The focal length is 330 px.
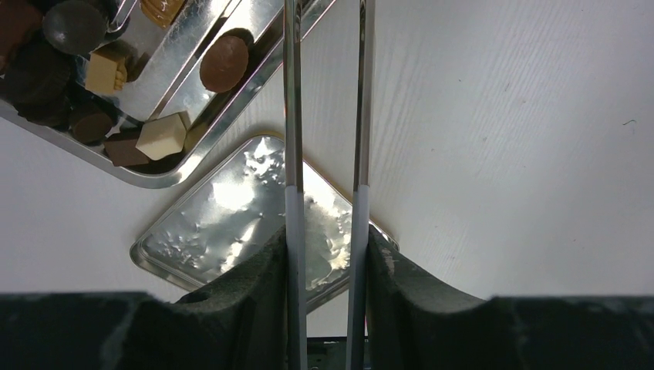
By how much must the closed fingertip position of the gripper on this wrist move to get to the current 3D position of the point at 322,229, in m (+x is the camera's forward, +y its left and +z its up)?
(0.157, 0.007, -0.021)

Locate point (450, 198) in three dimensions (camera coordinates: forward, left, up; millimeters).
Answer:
(304, -108, -11)

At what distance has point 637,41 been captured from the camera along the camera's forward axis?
0.775 feet

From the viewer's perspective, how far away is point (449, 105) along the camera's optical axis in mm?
251

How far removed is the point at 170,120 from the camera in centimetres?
22.7

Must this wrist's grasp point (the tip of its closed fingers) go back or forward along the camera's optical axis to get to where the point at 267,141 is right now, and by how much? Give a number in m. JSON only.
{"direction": "forward", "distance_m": 0.101}

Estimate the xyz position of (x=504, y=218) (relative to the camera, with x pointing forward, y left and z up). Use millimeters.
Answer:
(326, -170, -32)

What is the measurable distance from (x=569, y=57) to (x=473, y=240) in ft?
0.598

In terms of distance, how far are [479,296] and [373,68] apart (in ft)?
1.019

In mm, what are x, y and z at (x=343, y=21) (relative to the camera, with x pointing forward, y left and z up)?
(210, -7, 104)

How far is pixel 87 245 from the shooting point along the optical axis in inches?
11.54

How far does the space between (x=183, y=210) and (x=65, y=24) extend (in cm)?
14.9

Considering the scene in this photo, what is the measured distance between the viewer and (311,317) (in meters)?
0.387

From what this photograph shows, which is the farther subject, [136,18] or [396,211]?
[396,211]

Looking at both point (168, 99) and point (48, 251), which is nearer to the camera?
point (168, 99)

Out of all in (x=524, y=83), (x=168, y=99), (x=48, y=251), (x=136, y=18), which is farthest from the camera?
(x=48, y=251)

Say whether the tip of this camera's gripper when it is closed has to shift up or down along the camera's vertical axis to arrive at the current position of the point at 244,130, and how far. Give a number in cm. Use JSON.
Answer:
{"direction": "up", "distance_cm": 6.0}

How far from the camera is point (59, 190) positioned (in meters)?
0.259

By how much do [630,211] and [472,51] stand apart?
0.264 meters

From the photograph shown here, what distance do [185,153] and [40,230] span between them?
0.514ft

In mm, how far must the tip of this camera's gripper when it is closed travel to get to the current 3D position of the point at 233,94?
124

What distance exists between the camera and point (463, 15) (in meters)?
0.215

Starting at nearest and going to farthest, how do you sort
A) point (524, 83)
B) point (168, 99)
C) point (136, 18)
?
point (136, 18)
point (168, 99)
point (524, 83)

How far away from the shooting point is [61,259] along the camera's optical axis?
0.980 ft

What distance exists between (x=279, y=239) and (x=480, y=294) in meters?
0.356

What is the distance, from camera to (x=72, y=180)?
0.255 meters

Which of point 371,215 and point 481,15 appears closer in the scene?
point 481,15
